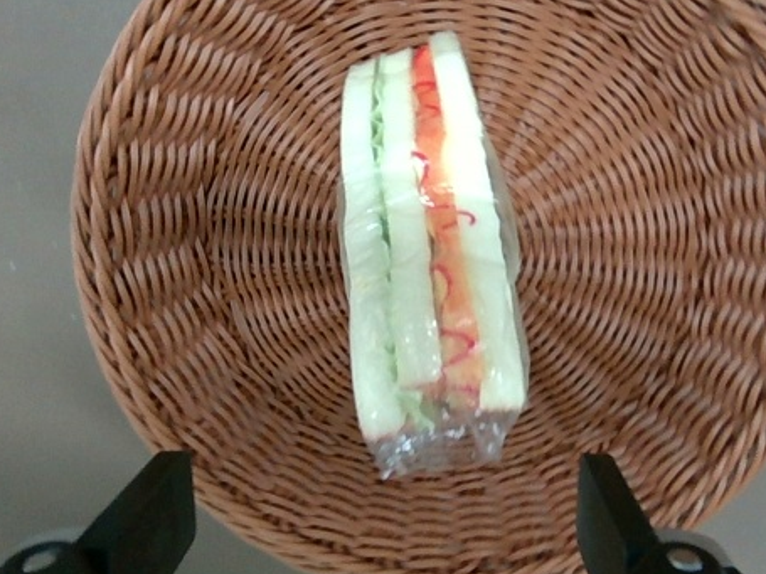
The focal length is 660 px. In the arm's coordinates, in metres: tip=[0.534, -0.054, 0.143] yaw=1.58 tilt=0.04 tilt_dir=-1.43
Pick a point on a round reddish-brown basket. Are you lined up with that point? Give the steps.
Round reddish-brown basket: at (687, 179)
Where the gripper would land: (394, 444)
Error right in the picture ≈ 0.116 m
Error up in the picture ≈ 0.063 m
Picture right, in the arm's axes = (cos(yaw), sin(yaw)) = (cos(1.58), sin(1.58)) = (-0.009, 1.000)
Picture up, in the arm's axes = (-sin(yaw), cos(yaw)) = (-1.000, -0.009)
Move = error right × picture right + error up × picture up = 0.116 × (-0.009, 1.000) + 0.063 × (-1.000, -0.009) = (-0.064, 0.115) m
New position = tip + move = (0.534, -0.054) + (-0.064, 0.115) = (0.470, 0.061) m
Distance to move = √((-0.064)² + 0.115²) = 0.132 m
Lined up (within 0.02 m)? 0.132 ≥ 0.02, so no
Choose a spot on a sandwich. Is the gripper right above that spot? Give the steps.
Sandwich: at (426, 255)
Where the gripper would land: (394, 444)
Error right in the picture ≈ 0.007 m
Error up in the picture ≈ 0.045 m
Picture right, in the arm's axes = (cos(yaw), sin(yaw)) = (cos(1.58), sin(1.58)) = (-0.009, 1.000)
Picture up, in the arm's axes = (-sin(yaw), cos(yaw)) = (-1.000, -0.009)
Move = error right × picture right + error up × picture up = 0.007 × (-0.009, 1.000) + 0.045 × (-1.000, -0.009) = (-0.045, 0.007) m
New position = tip + move = (0.534, -0.054) + (-0.045, 0.007) = (0.489, -0.047) m
Distance to move = √((-0.045)² + 0.007²) = 0.046 m
Lined up (within 0.02 m)? 0.046 ≥ 0.02, so no
